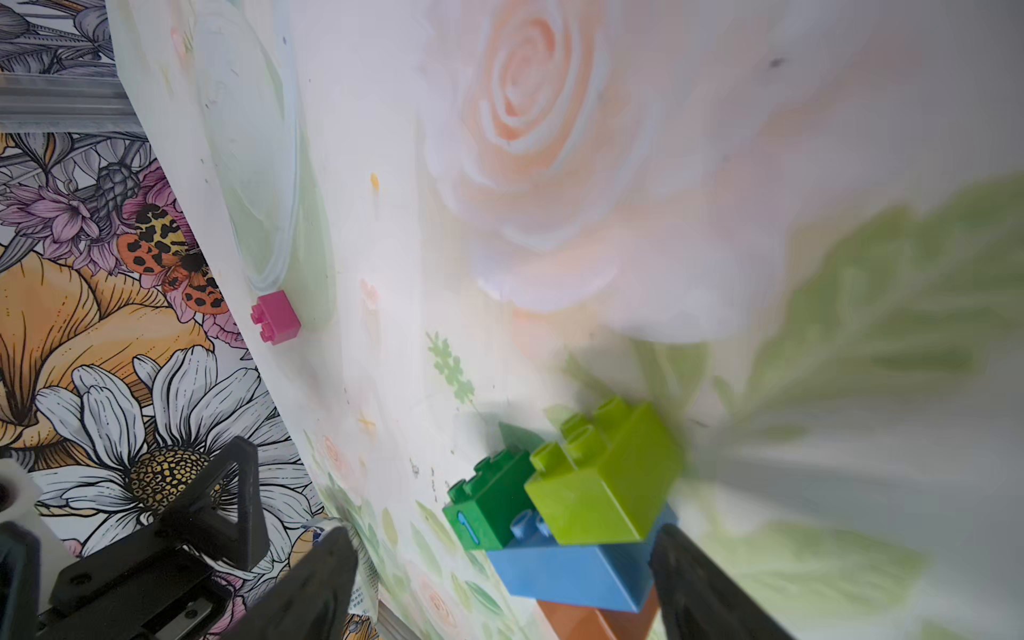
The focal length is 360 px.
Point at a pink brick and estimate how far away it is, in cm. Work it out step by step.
Location: (276, 317)
Edge pixels: (262, 295), (286, 340)
Size in the image = √((286 − 262)² + (340 − 295)²) = 51 px
True size ≈ 4.3 cm
Depth = focal length × true size ÷ size in the image = 360 × 4.3 ÷ 51 = 30.4 cm
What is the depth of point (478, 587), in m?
0.263
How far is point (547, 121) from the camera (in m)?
0.100
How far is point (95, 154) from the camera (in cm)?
46.6
